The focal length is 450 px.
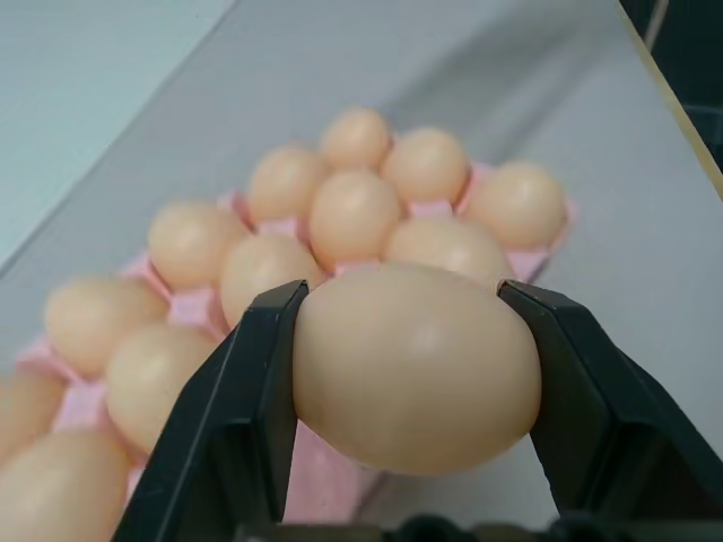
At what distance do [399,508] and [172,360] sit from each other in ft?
0.279

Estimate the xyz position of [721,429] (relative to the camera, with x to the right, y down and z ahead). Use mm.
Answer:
(116, 50, 141)

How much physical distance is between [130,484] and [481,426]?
0.106 m

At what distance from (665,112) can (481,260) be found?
0.725ft

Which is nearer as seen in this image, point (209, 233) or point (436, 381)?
point (436, 381)

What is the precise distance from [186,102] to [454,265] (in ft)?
1.023

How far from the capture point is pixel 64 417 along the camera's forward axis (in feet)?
0.461

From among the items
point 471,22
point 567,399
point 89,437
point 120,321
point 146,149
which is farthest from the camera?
point 471,22

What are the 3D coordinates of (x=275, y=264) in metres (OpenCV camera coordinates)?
(-0.030, -0.003, 0.153)

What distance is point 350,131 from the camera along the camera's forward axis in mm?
215

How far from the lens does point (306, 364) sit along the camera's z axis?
0.081 metres

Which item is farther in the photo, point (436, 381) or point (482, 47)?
point (482, 47)

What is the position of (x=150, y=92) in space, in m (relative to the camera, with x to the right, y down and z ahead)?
(-0.184, -0.159, 0.385)

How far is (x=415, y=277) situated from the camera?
0.282 feet

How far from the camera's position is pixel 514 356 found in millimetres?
78

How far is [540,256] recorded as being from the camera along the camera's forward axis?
0.550 ft

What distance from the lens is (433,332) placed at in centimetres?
7.7

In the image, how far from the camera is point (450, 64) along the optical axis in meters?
0.347

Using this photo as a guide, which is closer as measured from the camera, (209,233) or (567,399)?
(567,399)

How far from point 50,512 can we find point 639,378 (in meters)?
0.140

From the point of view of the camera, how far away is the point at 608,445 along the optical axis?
64mm

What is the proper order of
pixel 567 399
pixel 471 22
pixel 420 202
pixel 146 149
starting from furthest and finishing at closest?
pixel 471 22, pixel 146 149, pixel 420 202, pixel 567 399

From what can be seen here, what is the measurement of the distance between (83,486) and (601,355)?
0.132 meters
